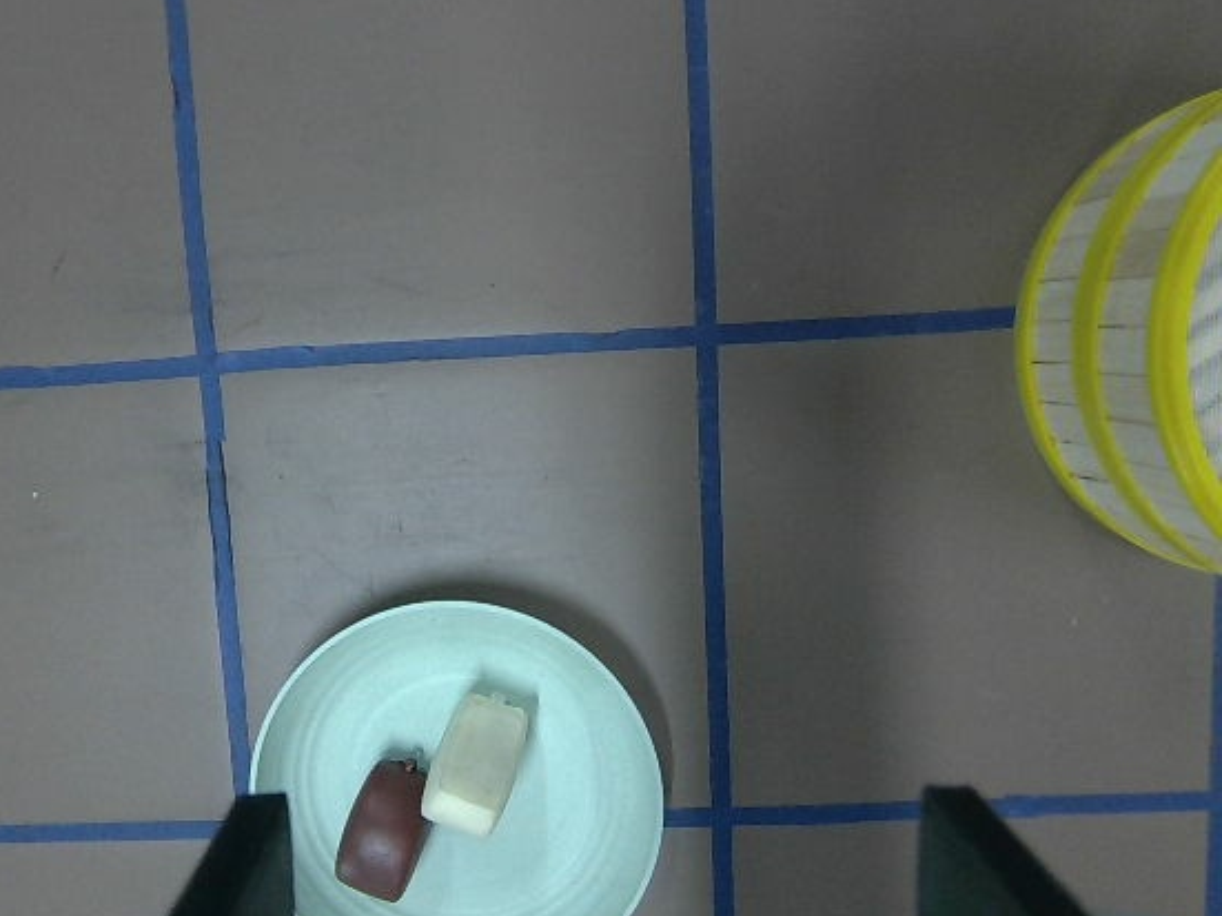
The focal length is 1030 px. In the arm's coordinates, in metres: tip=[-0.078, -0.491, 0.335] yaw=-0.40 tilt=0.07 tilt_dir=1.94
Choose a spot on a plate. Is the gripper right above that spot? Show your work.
Plate: pixel (524, 899)
Where the gripper would land: (586, 522)
Offset right in the picture ~ -0.035 m
Offset up in the picture ~ -0.191 m
Picture right, in the arm's axes = (cos(yaw), sin(yaw)) = (cos(-0.40), sin(-0.40)) = (0.921, -0.389)
Picture up, in the arm's axes = (-sin(yaw), cos(yaw)) = (0.389, 0.921)
Move = offset right * picture right + offset up * picture up = -0.035 * (0.921, -0.389) + (-0.191) * (0.389, 0.921) = (-0.107, -0.162) m
Target = tip + move = (-0.078, -0.491) + (-0.107, -0.162) = (-0.185, -0.653) m
Distance to move = sqrt((-0.107)**2 + (-0.162)**2) = 0.194 m
Lined up (within 0.02 m)? 0.194 >= 0.02, so no
